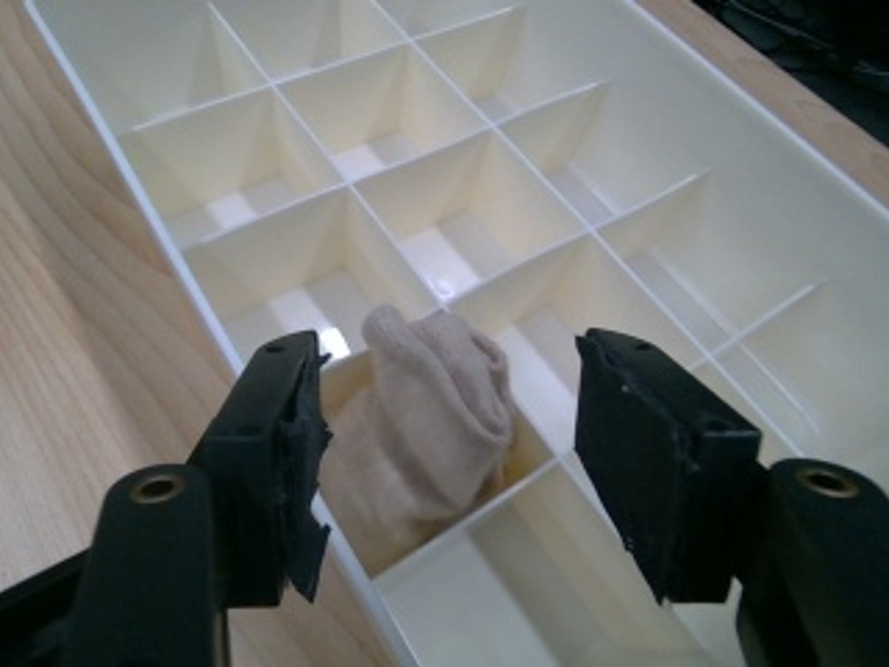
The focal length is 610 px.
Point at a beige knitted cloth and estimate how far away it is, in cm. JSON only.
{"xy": [423, 426], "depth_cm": 15.5}
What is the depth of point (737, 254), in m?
0.234
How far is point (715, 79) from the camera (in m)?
0.214
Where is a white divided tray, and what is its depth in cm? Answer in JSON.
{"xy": [487, 159], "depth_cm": 24.0}
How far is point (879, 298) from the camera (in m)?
0.198
